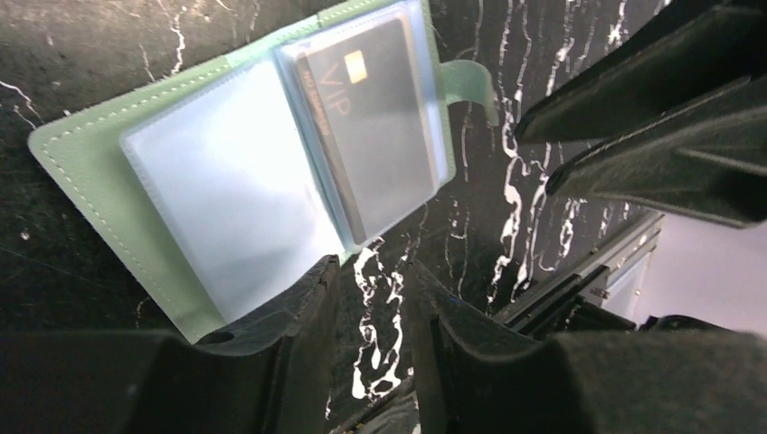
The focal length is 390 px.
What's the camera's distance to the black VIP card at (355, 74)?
approx. 15.4 centimeters
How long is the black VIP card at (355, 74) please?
approx. 8.5 centimeters
